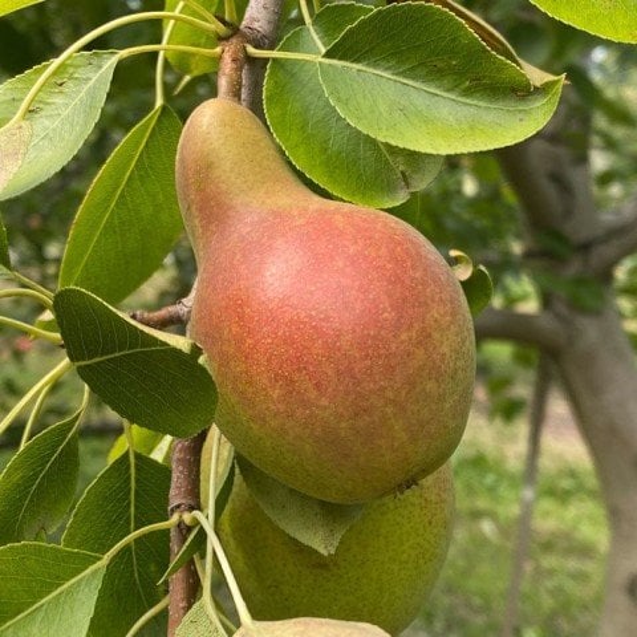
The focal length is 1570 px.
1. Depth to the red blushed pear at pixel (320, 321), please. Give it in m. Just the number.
0.346
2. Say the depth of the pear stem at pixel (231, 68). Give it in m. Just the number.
0.404
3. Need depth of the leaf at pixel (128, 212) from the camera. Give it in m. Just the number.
0.446
